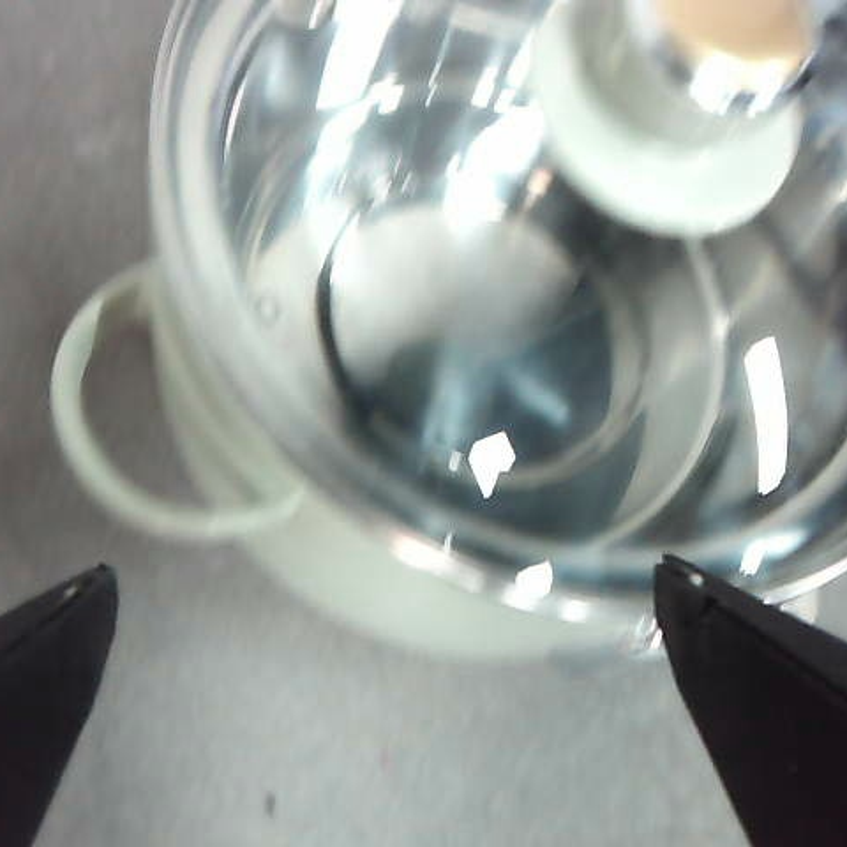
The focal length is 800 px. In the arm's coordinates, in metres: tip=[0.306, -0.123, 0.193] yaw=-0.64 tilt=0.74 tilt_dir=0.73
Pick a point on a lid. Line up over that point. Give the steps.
Lid: pixel (556, 374)
Going straight down, the gripper lands at: (301, 669)
Offset right in the image ≈ 0.107 m
Offset up in the image ≈ 0.123 m
Image right, in the arm's axes = (cos(yaw), sin(yaw)) = (cos(-0.64), sin(-0.64)) = (0.802, -0.597)
Image up, in the arm's axes = (-sin(yaw), cos(yaw)) = (0.597, 0.802)
Move = offset right × image right + offset up × image up = 0.107 × (0.802, -0.597) + 0.123 × (0.597, 0.802) = (0.159, 0.035) m
Target = tip + move = (0.306, -0.123) + (0.159, 0.035) = (0.465, -0.088) m
Length of the move = √(0.159² + 0.035²) = 0.163 m
Lined up already (within 0.02 m)? 0.163 ≥ 0.02, so no
